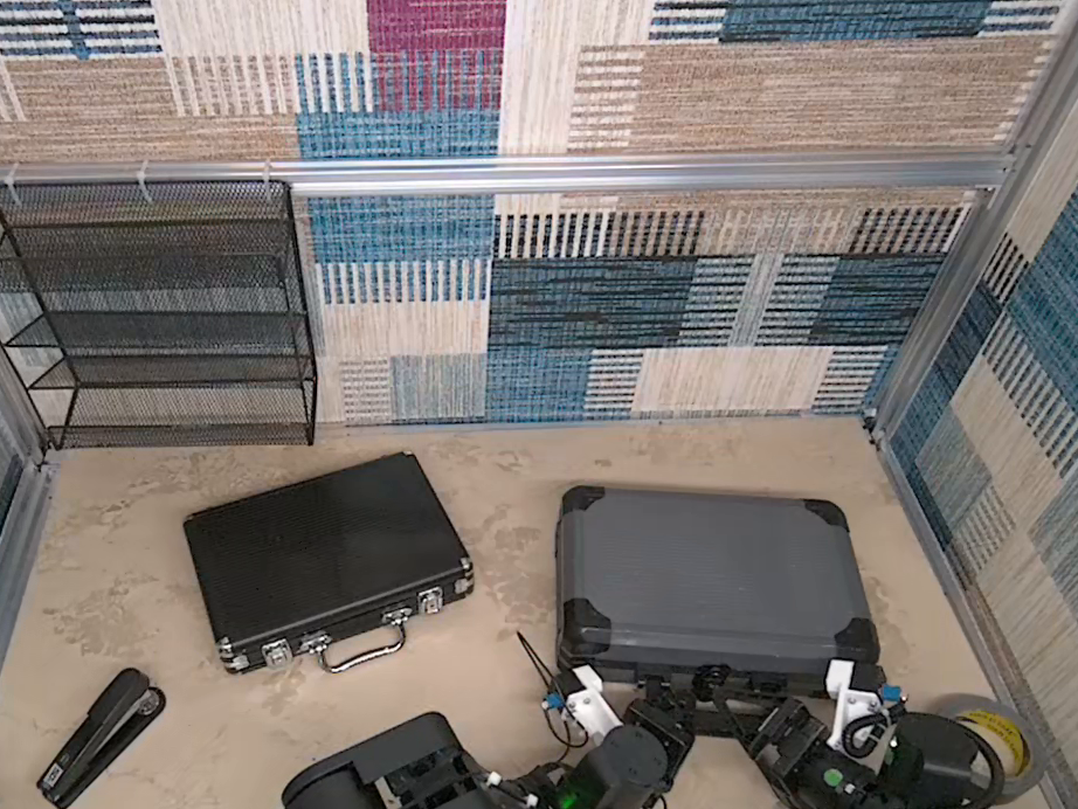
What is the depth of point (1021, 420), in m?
0.984
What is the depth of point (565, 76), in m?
0.893
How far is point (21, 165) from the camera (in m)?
0.951
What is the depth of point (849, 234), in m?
1.055
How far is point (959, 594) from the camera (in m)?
1.103
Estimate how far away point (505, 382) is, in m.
1.219
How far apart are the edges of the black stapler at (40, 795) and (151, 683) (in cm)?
14.7
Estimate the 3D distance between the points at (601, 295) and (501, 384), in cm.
18.5
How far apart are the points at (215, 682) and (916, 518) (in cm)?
92.8
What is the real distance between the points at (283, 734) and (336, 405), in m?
0.481
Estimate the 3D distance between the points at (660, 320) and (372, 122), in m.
0.449
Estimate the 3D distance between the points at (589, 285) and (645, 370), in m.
0.173
